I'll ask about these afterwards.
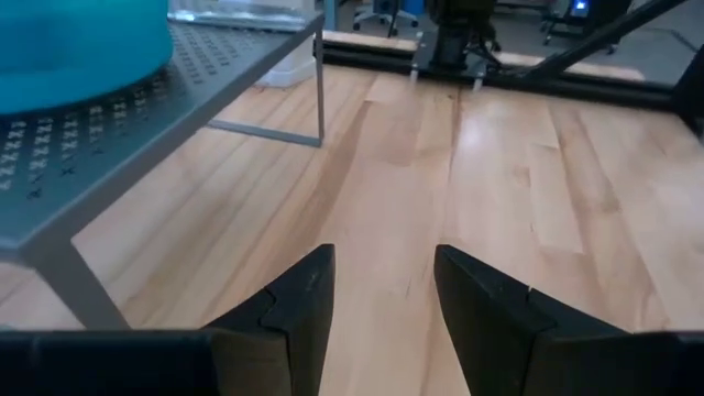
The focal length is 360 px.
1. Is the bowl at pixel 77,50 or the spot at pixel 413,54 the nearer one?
Going with the bowl at pixel 77,50.
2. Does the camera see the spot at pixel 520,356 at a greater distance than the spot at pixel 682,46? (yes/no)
No.
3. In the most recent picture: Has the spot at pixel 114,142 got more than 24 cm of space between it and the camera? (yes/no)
No.
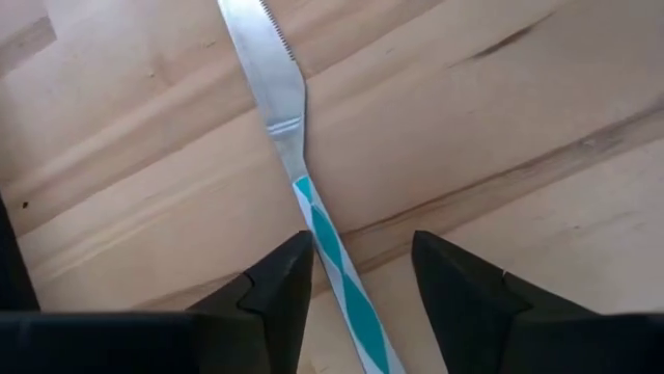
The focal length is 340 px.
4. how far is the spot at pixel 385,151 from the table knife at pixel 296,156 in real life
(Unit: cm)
Roughly 2.9 cm.
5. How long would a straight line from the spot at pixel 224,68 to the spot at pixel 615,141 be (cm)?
Somewhere around 12.4 cm.
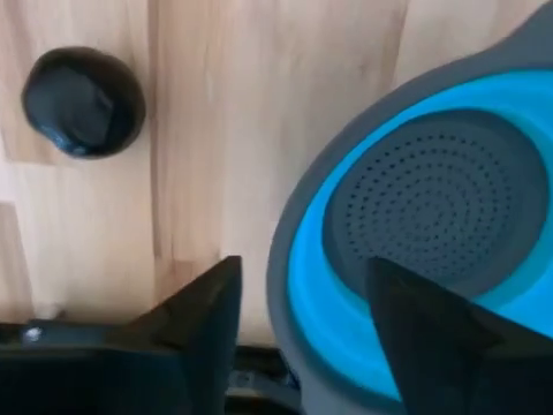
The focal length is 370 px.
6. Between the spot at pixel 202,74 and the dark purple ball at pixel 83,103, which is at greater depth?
The spot at pixel 202,74 is farther.
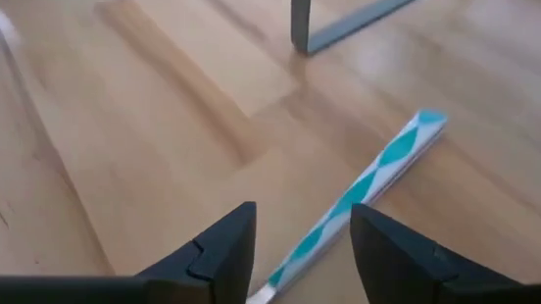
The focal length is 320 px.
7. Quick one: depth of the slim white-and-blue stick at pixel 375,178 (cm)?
The slim white-and-blue stick at pixel 375,178 sits about 14.0 cm away.
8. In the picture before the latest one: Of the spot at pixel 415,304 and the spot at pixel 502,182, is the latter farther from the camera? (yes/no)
Yes.
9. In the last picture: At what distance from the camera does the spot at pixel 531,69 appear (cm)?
Around 19.1 cm.
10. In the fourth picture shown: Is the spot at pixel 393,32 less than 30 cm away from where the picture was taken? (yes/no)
Yes.
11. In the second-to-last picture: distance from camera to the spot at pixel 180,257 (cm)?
Somewhere near 25.5 cm.
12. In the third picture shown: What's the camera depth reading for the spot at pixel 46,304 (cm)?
Around 27.1 cm.
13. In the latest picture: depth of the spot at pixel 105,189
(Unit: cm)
About 15.4 cm from the camera.
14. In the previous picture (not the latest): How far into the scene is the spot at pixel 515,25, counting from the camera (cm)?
It's 19.7 cm away.
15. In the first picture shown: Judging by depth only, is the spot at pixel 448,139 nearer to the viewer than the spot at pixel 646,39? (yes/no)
Yes.
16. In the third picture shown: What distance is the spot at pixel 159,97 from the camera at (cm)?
The depth is 21.3 cm.
